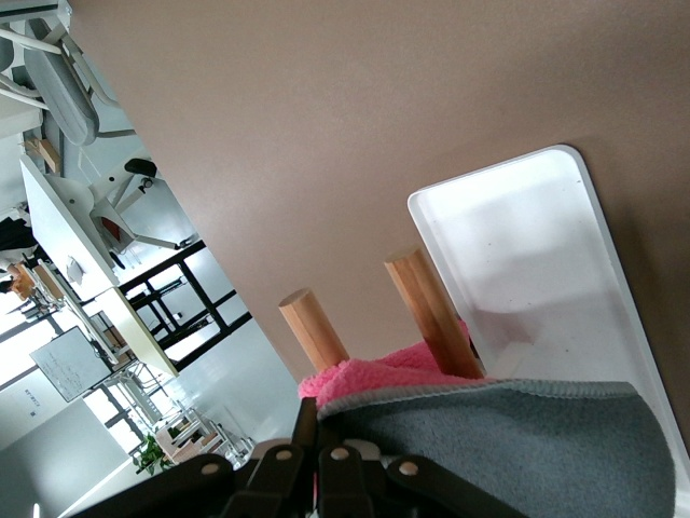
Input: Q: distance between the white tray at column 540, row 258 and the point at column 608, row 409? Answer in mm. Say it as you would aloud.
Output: one hundred one millimetres
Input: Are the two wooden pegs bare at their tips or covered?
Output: Bare at their tips
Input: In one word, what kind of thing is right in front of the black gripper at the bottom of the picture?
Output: Cloth
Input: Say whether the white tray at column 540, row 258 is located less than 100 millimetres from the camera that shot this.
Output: nope
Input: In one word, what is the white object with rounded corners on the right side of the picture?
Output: Tray
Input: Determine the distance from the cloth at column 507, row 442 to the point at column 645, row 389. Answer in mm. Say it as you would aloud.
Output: one hundred thirty-one millimetres
